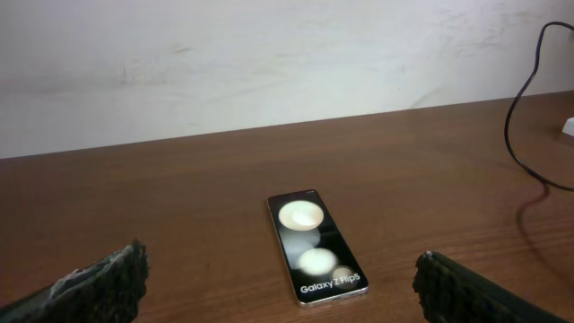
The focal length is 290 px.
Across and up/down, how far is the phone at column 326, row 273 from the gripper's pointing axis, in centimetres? Right: 3.9 centimetres, down: 15.5 centimetres.
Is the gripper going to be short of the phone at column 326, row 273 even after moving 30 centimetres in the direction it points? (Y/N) N.
